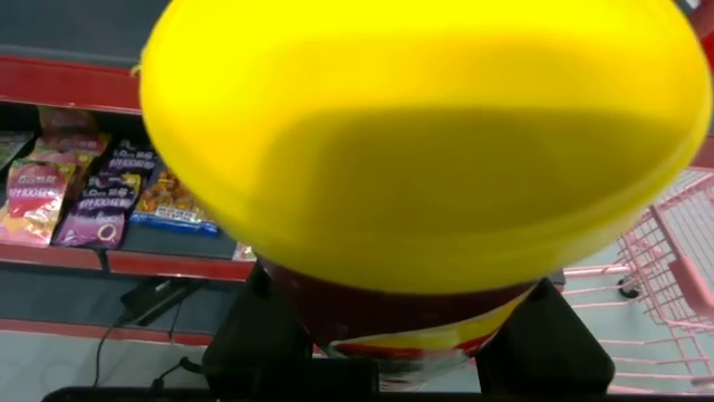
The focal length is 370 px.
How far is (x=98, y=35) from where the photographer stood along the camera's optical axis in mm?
348

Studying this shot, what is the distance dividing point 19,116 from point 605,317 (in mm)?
1669

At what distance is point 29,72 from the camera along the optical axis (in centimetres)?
32.9

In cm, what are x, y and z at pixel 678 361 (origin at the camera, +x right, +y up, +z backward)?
(95.9, -46.2, -108.1)

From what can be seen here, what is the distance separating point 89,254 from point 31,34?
44.9 centimetres

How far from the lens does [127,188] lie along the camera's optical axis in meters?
0.722

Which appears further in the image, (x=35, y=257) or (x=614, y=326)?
(x=614, y=326)

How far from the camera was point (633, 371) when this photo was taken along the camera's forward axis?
1078 millimetres

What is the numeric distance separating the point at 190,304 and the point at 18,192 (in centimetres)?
47.6

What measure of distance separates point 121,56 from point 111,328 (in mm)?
882

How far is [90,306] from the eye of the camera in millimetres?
974

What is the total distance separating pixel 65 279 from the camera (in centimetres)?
100.4

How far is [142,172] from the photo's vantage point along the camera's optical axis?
29.16 inches

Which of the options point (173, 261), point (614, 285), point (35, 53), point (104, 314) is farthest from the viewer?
point (614, 285)

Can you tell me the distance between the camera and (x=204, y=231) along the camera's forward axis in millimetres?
684

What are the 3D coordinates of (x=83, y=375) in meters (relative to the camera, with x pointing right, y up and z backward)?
(-0.712, -0.455, -0.976)

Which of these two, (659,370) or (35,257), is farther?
(659,370)

